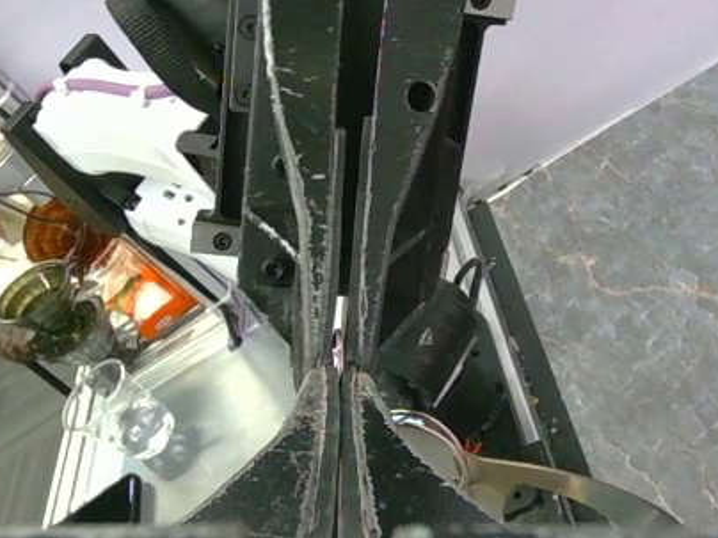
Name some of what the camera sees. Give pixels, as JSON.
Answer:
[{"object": "ring", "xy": [427, 437]}]

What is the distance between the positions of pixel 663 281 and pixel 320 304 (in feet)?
1.615

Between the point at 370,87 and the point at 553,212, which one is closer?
the point at 370,87

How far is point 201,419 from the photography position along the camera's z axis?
32.66 inches

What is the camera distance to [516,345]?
63.8cm

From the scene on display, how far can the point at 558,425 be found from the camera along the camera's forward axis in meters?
0.565

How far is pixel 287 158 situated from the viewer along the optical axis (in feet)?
0.606

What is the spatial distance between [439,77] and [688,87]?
603 mm

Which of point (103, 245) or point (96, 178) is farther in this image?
point (103, 245)

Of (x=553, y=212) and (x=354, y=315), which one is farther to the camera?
(x=553, y=212)

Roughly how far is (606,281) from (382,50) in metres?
0.480

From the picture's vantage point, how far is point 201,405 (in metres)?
0.846

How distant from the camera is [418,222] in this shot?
220 millimetres

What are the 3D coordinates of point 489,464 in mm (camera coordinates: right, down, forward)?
(95, 142, 550)

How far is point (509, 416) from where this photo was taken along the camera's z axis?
0.594 metres

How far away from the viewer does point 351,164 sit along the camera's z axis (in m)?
0.187

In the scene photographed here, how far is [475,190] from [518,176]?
0.159 feet

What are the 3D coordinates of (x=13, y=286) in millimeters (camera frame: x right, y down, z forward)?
(-438, 23, 963)
